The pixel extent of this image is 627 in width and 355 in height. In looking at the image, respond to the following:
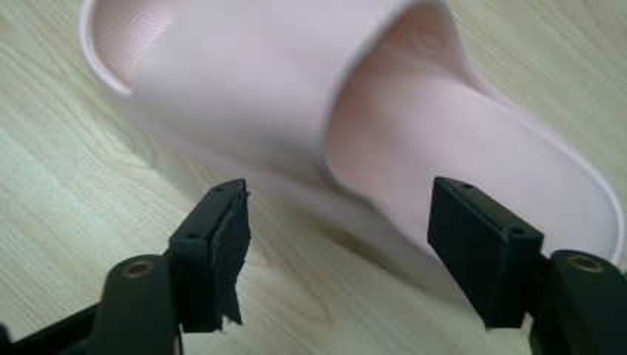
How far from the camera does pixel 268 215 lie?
162 millimetres

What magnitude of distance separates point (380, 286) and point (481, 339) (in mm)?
56

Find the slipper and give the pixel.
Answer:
[296,89]

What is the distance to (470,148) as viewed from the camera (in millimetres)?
169

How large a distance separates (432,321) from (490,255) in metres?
0.102

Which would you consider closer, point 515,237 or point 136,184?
point 515,237

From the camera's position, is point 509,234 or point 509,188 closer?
point 509,234

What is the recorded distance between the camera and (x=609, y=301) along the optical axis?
55mm

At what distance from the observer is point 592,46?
0.185m

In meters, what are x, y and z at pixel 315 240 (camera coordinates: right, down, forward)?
(0.001, 0.032, 0.161)

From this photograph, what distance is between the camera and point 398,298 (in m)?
0.159

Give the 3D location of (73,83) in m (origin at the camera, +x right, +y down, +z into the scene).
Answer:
(-0.126, -0.049, 0.168)

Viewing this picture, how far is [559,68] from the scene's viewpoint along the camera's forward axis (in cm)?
18.2

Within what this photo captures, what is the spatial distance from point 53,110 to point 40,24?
1.96 inches

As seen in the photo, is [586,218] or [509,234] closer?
[509,234]

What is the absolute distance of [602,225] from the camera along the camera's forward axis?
0.165 meters

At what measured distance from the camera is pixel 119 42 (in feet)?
0.533

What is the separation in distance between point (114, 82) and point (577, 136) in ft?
0.806
